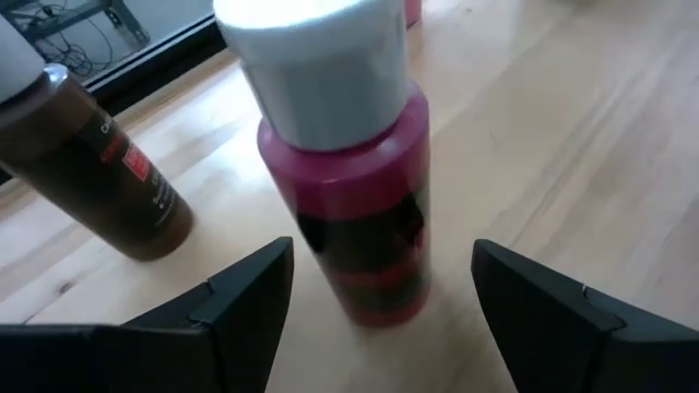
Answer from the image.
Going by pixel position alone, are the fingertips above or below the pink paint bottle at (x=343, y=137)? Below.
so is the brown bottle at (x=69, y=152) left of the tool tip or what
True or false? True.
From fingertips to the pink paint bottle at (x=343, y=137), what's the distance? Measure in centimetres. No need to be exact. 6 centimetres.
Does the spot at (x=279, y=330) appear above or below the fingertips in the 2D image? Below.
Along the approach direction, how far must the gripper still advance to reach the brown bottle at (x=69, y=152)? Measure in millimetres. 17 millimetres.
